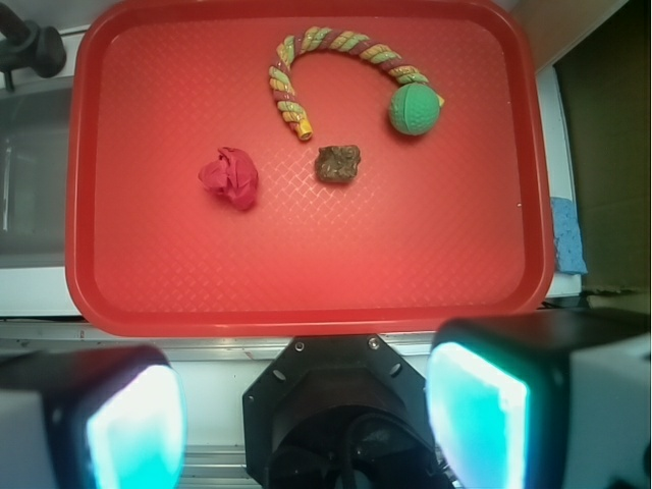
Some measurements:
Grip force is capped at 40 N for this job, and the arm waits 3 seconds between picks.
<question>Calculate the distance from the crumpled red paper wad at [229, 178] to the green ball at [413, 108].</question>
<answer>Approx. 15.5 centimetres</answer>
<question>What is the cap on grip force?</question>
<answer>40 N</answer>
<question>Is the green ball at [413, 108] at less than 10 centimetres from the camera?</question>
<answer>No</answer>
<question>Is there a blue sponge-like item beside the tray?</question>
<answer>Yes, to its right.</answer>
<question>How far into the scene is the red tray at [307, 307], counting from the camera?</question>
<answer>Approx. 28.2 centimetres</answer>
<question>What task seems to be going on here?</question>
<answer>The gripper seems to be about to pick up small items from a tray.</answer>
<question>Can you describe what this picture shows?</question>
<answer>A red tray seen from above holds a twisted multicoloured rope, a green ball, a lumpy brown object and a crumpled pinkish-red wad, with a gripper's two glowing fingers at the bottom.</answer>
